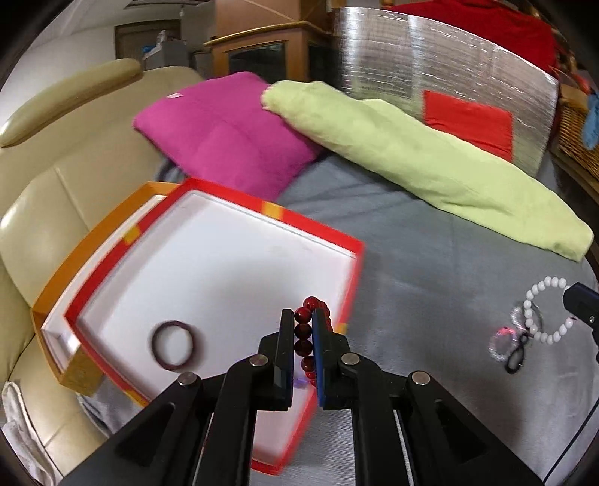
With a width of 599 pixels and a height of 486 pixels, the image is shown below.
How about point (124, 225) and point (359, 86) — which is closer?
point (124, 225)

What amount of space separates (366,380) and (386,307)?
196 millimetres

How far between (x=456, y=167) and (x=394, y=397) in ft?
1.44

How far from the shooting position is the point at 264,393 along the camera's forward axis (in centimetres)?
6.8

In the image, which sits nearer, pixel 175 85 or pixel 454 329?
pixel 454 329

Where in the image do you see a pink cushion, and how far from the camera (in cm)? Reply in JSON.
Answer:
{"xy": [224, 131], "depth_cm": 35.8}

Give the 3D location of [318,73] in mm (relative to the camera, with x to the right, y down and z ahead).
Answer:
(78, -746, 716)

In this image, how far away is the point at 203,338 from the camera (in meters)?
0.20

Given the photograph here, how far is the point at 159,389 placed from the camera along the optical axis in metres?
0.16

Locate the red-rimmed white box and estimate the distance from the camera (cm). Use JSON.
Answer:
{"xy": [209, 258], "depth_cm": 25.5}

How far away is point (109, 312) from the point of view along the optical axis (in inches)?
7.33

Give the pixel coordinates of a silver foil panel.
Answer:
(431,64)

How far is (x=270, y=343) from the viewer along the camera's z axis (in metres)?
0.09

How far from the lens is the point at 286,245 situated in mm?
287

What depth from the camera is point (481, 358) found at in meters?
0.18

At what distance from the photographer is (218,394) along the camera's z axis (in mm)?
67

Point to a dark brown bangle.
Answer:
(173,346)

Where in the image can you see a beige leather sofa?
(55, 180)

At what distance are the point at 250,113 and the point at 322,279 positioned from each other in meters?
0.35

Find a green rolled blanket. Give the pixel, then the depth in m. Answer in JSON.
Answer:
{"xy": [412, 157], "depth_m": 0.342}

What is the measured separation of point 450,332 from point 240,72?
0.74 meters

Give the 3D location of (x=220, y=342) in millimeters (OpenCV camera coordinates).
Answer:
(-74, 80, 197)
